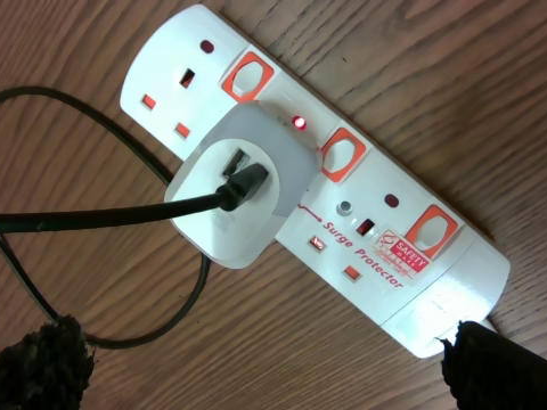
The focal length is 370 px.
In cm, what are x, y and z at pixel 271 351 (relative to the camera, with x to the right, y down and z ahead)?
(-0.1, 9.5, 23.9)

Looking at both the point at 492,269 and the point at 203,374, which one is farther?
the point at 203,374

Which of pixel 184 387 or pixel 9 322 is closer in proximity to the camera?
pixel 184 387

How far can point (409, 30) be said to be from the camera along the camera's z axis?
16.7 cm

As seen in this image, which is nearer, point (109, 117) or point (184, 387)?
point (109, 117)

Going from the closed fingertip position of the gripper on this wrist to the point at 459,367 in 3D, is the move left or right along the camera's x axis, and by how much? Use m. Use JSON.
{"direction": "right", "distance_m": 0.047}

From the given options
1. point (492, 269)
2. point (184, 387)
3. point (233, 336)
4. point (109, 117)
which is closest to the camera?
point (492, 269)

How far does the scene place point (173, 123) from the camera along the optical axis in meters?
0.182

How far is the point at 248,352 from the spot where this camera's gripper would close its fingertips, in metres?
0.162

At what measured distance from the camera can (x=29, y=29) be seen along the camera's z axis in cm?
21.8

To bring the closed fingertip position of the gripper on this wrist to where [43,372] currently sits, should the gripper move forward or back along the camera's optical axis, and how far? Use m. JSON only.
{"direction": "back", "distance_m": 0.019}

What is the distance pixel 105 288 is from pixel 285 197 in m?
0.181

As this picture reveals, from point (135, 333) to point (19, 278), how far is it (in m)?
0.099

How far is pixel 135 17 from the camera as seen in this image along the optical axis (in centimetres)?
19.9

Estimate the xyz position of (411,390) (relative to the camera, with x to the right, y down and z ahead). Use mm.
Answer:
(83, 111, 220)

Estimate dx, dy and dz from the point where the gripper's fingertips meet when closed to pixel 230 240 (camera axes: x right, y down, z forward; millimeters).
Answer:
(-18, -20, 60)

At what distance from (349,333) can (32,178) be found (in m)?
0.231

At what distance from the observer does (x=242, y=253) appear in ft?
0.513

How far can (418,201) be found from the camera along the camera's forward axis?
0.166m

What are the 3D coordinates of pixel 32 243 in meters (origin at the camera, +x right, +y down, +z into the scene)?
(-0.175, 0.028, 0.267)

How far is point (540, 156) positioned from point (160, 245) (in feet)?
0.699

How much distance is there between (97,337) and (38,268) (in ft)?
0.222

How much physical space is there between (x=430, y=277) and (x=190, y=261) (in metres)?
0.141

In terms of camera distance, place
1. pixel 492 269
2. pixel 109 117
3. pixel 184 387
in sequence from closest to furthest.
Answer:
1. pixel 492 269
2. pixel 109 117
3. pixel 184 387

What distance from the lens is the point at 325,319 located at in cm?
22.1

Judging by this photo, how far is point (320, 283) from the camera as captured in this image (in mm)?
215

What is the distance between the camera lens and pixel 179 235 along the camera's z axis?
23.1 centimetres
